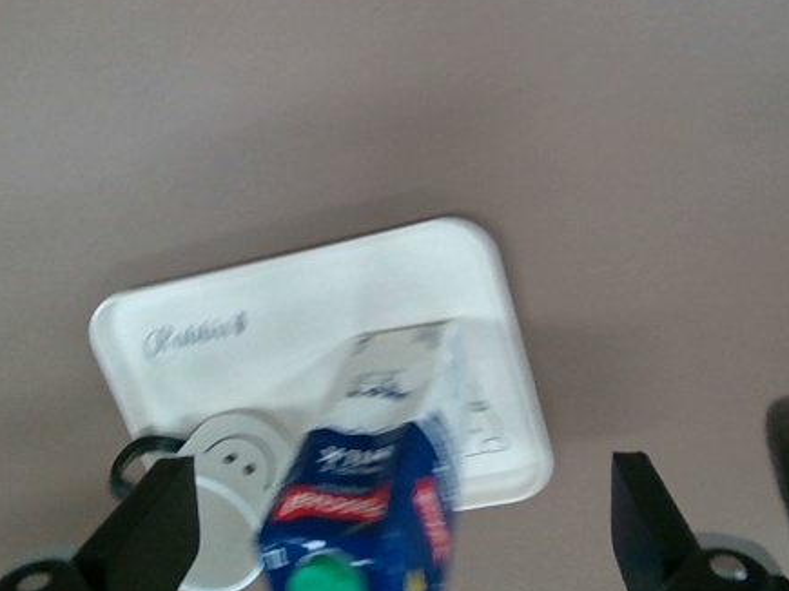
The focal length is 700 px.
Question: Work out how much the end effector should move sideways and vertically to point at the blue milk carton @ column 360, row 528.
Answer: You'd go 28 mm left and 100 mm down.

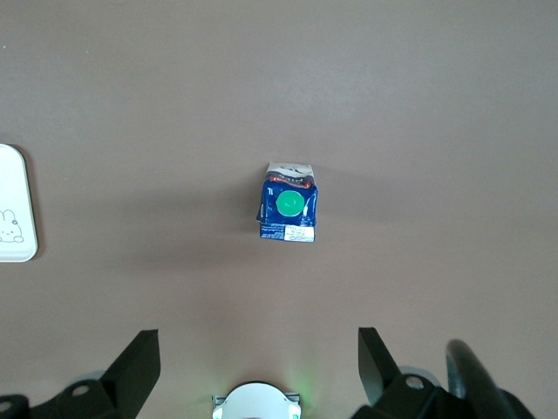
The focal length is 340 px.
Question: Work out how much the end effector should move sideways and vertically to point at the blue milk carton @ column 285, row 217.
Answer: You'd go 19 mm right and 21 mm up.

